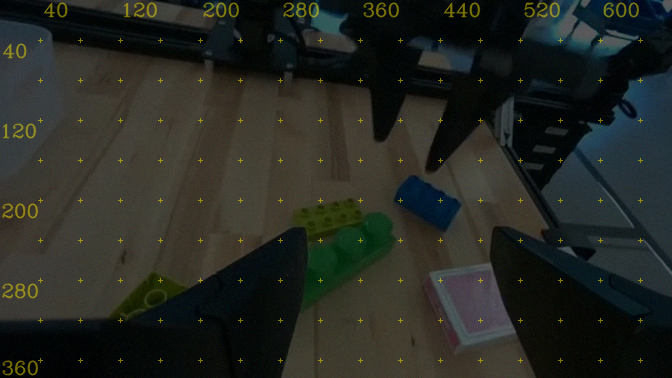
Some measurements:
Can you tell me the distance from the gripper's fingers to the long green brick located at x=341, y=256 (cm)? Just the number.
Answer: 20.4
